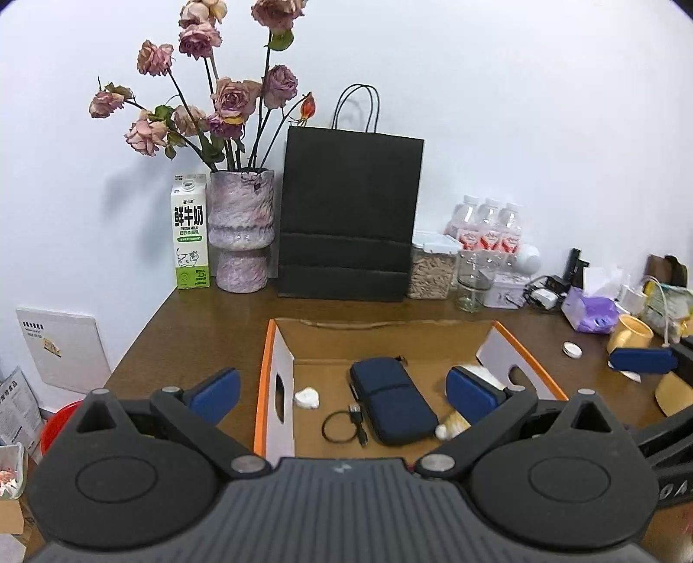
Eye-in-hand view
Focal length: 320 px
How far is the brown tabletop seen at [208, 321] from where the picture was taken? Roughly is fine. 52cm
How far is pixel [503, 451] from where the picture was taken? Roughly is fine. 6cm
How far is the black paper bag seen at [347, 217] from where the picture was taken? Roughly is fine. 59cm
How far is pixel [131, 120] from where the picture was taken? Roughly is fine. 55cm
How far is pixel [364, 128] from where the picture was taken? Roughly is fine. 63cm
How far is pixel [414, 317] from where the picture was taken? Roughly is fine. 61cm
